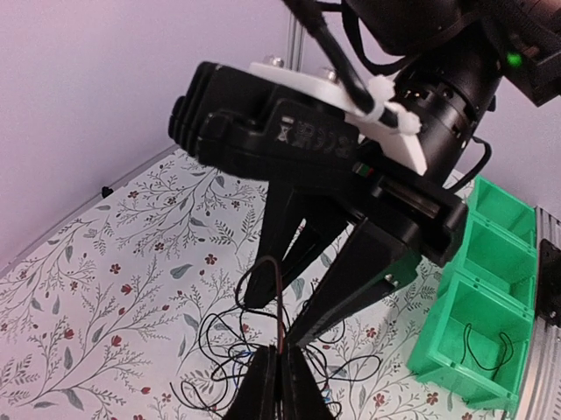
| the spot at column 141, row 249/the spot at column 387, row 40 closer to camera | spot at column 387, row 40 |
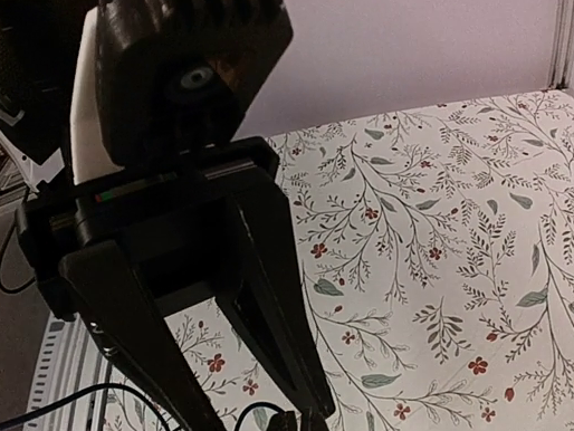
| the spot at column 451, row 286/the spot at column 479, row 91 closer to camera | spot at column 451, row 286 |
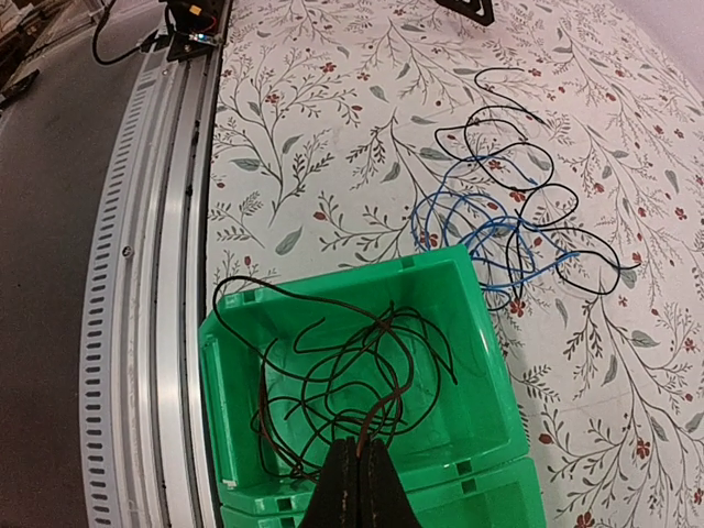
| the spot at column 102, row 382/the spot at column 272, row 119 closer to camera | spot at column 102, row 382 |
